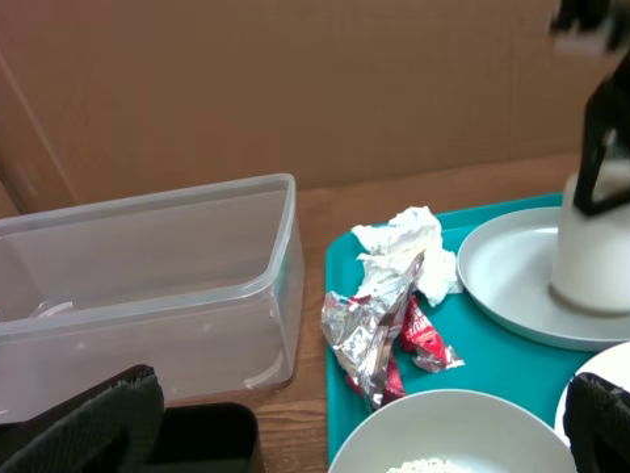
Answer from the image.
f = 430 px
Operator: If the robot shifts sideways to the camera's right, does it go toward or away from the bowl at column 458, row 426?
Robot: toward
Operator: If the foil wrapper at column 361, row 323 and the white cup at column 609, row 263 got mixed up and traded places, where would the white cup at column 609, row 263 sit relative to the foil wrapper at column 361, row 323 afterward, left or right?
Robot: left
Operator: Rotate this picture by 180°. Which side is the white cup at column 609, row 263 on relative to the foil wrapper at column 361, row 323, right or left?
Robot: left
